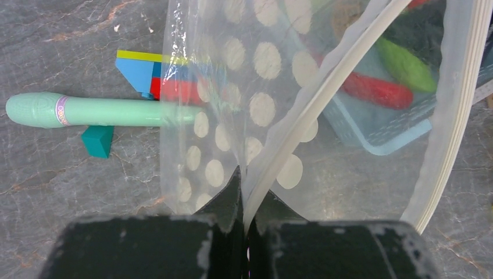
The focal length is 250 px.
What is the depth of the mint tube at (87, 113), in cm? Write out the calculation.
True span ≈ 22.0 cm
Edges: (5, 106), (192, 122)
Apparent span = √((192 - 5)² + (122 - 106)²) = 188 px
Depth = focal length × true span / apparent span = 250 × 22.0 / 188 = 29.3 cm
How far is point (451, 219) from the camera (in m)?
0.307
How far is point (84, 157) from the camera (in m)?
0.327
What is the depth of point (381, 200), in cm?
31.1
